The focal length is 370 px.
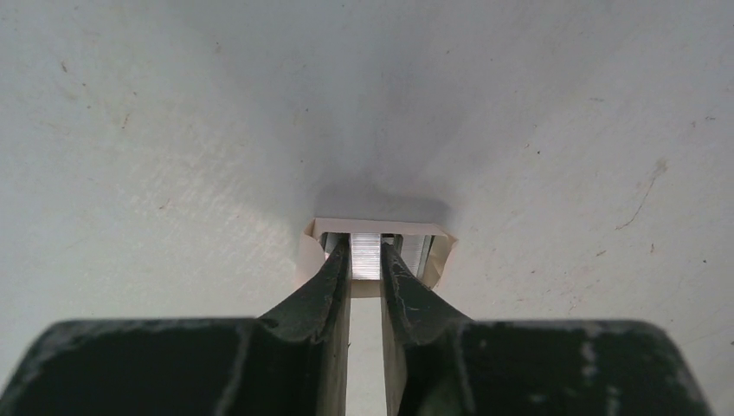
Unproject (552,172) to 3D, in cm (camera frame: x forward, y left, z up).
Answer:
(16.8, -8.3, 1.7)

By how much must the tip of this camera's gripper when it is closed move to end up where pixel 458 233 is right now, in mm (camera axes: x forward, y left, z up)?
(23, -43, 7)

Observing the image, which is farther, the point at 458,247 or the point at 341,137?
the point at 458,247

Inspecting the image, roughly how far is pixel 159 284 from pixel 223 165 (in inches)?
2.29

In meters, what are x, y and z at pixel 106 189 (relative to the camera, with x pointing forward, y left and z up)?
(0.124, 0.088, 0.007)

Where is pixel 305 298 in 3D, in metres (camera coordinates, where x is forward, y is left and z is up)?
(0.091, 0.016, -0.022)

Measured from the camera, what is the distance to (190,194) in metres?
0.132

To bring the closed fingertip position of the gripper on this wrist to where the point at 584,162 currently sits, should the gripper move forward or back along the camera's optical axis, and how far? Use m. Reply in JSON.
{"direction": "forward", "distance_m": 0.021}

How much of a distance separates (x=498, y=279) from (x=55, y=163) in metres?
0.191

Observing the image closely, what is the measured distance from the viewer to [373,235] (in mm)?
154

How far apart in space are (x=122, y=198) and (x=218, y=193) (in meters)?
0.031

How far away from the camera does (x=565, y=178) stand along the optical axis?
172mm

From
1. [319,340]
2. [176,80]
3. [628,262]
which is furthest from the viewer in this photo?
[628,262]

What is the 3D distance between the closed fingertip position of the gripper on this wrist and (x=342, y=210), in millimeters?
20

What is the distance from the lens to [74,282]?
0.451ft

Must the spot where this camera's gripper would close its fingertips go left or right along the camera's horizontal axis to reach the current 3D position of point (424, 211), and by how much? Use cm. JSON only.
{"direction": "right", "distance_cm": 2.6}

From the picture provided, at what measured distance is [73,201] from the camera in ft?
0.405

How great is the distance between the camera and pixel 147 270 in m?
0.143

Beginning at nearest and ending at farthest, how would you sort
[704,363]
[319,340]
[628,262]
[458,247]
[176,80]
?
1. [319,340]
2. [176,80]
3. [458,247]
4. [628,262]
5. [704,363]

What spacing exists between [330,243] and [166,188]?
64 millimetres

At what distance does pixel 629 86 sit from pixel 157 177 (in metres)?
0.189

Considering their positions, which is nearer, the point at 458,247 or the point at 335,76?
the point at 335,76

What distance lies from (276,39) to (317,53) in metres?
0.013

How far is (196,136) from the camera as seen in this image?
123mm

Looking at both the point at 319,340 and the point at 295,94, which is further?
the point at 295,94

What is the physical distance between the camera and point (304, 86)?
124mm

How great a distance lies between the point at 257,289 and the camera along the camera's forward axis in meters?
0.160
